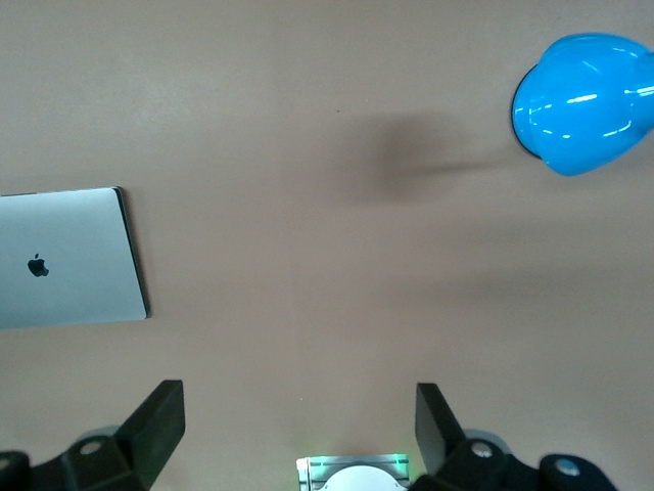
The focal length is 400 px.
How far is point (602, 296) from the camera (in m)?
0.614
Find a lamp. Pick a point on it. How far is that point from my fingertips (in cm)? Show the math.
Where the fingertips would meet: at (303, 391), depth: about 16.4 cm
Lamp: at (588, 101), depth: about 30.4 cm
Forward = object depth - fingertip depth = 30.4 - 16.4 = 14.0 cm
Right of the fingertips: about 21.2 cm
Down from the fingertips: about -17.3 cm
Total distance = sqrt(forward^2 + right^2 + down^2) = sqrt(14.0^2 + 21.2^2 + (-17.3)^2) = 30.7 cm
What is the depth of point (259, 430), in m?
0.685
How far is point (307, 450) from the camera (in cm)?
69.5
